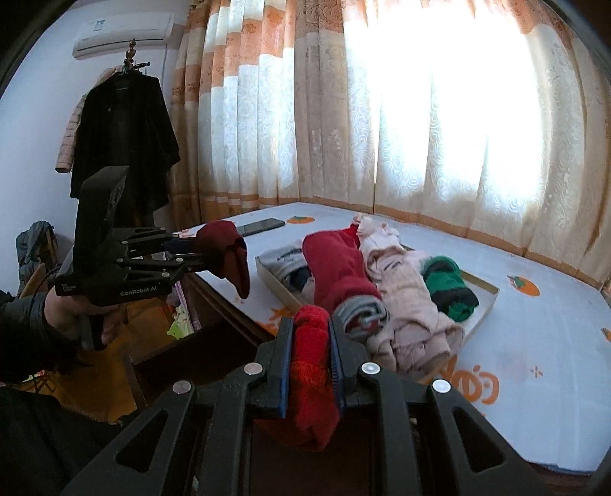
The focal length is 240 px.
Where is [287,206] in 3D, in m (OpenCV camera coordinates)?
(-0.082, -0.212, 0.912)

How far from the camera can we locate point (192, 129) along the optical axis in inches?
52.63

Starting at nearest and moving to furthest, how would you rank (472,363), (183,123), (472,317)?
(472,363) → (472,317) → (183,123)

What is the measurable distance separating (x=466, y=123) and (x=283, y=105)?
0.73 m

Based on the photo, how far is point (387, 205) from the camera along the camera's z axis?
77.0 cm

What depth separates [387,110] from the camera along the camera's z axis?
594 millimetres

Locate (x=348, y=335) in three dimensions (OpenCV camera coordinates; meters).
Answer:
(0.038, 0.071, 0.209)

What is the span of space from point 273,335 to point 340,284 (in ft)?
0.32

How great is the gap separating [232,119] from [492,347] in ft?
4.46

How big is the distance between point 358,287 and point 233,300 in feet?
0.61

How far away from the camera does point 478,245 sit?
0.56m

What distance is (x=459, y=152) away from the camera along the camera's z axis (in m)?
0.52

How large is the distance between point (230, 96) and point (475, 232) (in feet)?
4.21

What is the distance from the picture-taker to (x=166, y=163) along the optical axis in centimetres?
108.0

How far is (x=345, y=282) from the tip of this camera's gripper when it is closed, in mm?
109

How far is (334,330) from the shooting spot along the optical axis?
10.6cm

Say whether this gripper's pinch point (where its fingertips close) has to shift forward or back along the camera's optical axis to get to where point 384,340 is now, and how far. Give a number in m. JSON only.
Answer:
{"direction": "forward", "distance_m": 0.064}

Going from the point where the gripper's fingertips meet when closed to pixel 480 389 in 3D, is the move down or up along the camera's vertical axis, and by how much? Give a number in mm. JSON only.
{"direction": "down", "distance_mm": 96}

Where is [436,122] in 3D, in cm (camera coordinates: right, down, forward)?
(37.3, -40.0, 51.7)

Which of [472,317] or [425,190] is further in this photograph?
[425,190]

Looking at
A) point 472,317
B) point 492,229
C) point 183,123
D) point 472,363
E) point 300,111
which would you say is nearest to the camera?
point 472,363

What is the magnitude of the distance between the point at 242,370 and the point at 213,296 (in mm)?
290

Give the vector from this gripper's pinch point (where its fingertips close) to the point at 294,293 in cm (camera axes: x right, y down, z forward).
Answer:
(-2.0, 1.1, 19.6)

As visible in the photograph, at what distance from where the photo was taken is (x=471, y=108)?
423 mm

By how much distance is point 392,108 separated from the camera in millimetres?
583

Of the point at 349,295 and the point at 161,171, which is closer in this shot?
the point at 349,295
